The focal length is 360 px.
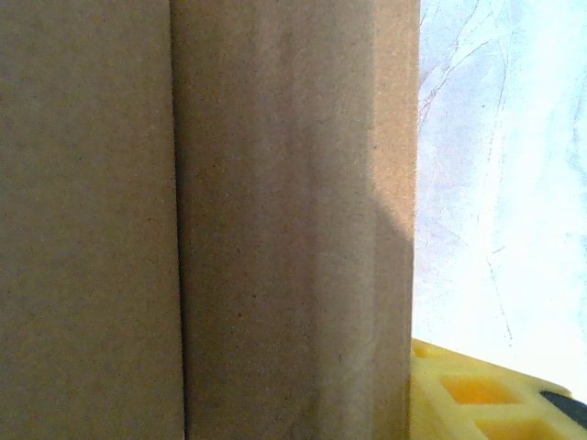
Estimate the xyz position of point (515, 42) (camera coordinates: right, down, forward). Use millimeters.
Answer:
(137, -108, 215)

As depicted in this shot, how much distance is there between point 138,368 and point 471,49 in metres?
0.247

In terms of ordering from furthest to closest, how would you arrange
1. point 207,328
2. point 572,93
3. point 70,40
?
point 572,93, point 207,328, point 70,40

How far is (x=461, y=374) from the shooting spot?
70mm

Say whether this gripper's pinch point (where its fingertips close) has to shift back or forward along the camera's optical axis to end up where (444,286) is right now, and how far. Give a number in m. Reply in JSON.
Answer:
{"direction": "forward", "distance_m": 0.129}

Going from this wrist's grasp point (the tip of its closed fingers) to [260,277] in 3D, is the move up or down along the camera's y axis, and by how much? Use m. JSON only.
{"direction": "up", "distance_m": 0.027}

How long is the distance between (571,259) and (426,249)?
8.7 centimetres

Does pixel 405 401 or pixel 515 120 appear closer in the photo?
pixel 405 401

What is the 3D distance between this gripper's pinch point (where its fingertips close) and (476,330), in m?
0.176

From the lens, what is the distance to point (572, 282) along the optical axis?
0.711ft

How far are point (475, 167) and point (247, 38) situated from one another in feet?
0.676

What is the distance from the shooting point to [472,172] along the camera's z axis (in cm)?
21.9

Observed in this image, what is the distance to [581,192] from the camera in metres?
0.215

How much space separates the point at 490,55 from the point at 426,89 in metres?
0.043

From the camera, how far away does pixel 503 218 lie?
218 mm

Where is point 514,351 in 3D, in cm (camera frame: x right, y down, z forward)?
(14.0, 8.1, 22.0)

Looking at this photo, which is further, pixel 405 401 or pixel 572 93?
pixel 572 93

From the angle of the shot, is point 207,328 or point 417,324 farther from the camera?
point 417,324

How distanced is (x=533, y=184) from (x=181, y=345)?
0.758ft

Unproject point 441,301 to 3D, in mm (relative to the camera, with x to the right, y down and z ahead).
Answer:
(95, 50, 222)

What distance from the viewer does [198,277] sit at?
0.060m

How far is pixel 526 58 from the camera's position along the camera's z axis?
0.704ft

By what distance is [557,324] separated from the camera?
0.218 m

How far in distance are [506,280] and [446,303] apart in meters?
0.039

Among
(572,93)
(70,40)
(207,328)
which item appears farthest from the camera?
(572,93)

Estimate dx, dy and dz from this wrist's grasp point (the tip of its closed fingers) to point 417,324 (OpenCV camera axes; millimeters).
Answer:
(80, 29, 131)

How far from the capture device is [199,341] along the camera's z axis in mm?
62
